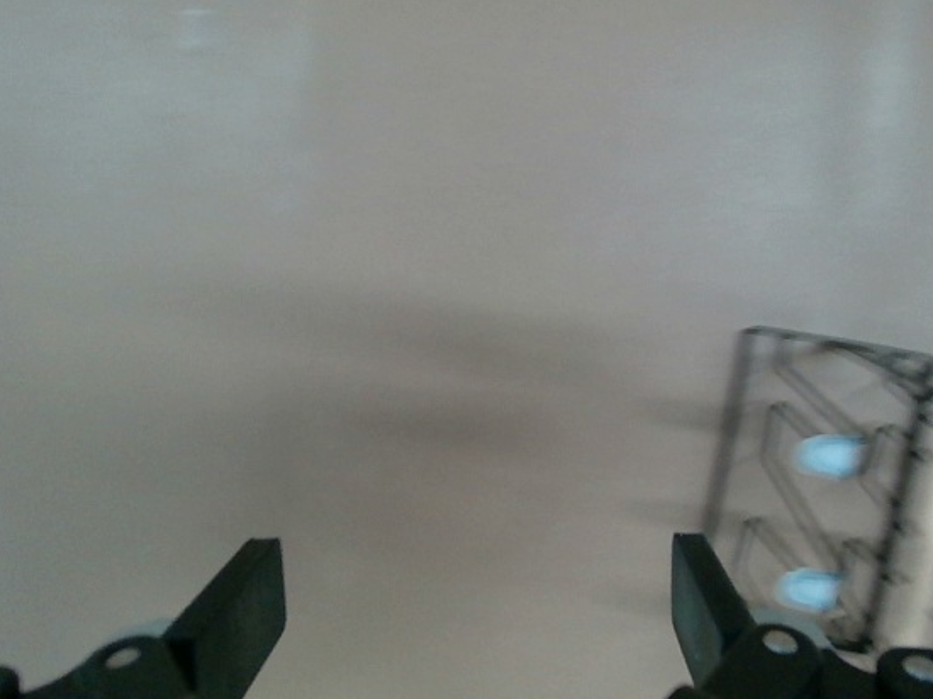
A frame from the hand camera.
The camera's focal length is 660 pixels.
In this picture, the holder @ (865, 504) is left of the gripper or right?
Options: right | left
right
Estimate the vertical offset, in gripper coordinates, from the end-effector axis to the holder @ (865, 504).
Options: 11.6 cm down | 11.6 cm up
11.6 cm down
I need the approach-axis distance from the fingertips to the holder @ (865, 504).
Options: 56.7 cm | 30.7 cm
30.7 cm
